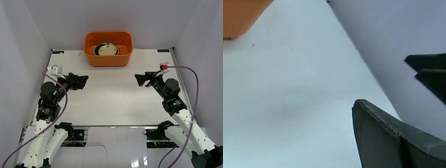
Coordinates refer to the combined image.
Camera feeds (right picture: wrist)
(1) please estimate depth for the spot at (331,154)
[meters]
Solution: Depth: 0.623m.
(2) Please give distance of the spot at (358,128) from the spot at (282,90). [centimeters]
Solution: Looks like 49.9cm.
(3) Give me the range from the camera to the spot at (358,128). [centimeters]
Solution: About 14.1cm from the camera.
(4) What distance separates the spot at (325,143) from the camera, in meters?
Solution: 0.629m from the camera.
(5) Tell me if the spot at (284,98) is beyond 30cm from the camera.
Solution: Yes
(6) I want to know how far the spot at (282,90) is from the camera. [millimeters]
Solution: Estimated at 624mm.
